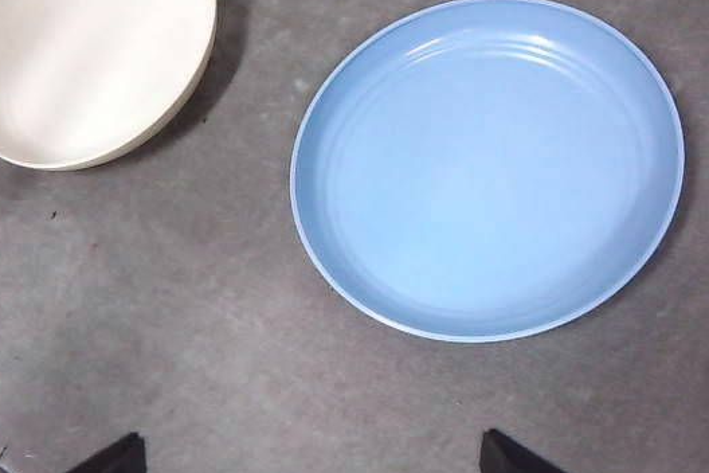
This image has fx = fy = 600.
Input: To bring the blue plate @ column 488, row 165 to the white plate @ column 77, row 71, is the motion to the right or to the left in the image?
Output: left
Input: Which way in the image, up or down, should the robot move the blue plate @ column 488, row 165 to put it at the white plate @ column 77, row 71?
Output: up
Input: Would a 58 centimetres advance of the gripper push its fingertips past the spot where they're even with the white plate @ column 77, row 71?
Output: yes
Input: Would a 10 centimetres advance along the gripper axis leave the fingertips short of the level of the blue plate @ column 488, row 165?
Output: yes
